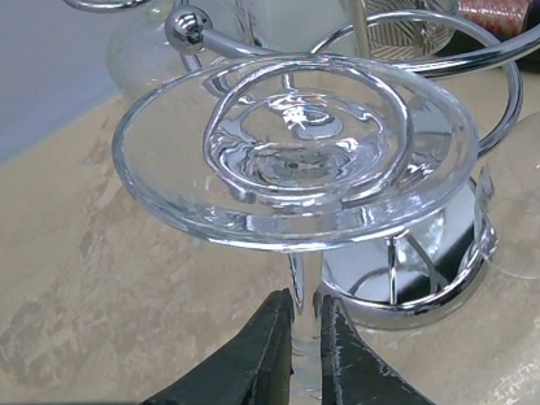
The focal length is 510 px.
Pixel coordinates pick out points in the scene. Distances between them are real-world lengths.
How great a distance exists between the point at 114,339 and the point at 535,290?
30.7cm

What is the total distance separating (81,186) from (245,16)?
0.703ft

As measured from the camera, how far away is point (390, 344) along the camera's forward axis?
0.33m

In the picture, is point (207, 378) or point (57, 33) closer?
point (207, 378)

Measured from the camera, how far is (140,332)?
1.270 ft

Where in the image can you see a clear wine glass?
(294, 155)

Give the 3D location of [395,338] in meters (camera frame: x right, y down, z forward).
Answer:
(0.086, 0.093, 0.336)

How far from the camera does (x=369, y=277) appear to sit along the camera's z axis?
34.4cm

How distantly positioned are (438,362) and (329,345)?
0.25 meters

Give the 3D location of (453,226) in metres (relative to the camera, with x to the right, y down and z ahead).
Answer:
(0.131, 0.017, 0.348)

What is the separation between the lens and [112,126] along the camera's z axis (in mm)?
514

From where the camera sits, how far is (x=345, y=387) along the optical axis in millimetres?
81

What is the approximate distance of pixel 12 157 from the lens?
52.6cm

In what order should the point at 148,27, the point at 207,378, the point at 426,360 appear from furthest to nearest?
the point at 426,360 > the point at 148,27 > the point at 207,378

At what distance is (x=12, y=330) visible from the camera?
417 mm

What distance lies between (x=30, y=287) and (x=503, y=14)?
0.46m

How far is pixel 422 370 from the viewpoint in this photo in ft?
1.05

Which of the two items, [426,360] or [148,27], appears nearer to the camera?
[148,27]
